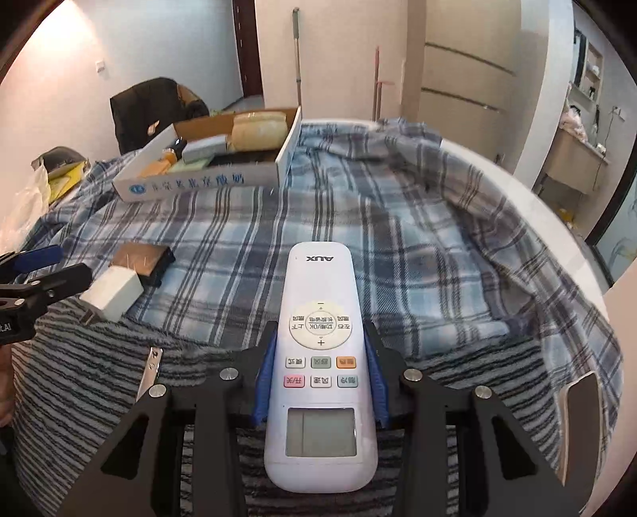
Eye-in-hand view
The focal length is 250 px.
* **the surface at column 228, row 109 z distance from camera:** 302.5 centimetres
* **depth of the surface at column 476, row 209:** 19.1 centimetres
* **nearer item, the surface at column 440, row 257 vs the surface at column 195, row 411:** the surface at column 195, row 411
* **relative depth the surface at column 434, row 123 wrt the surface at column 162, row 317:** 83.2 centimetres
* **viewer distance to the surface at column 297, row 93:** 133.5 centimetres
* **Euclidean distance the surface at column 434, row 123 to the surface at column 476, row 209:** 114.0 centimetres
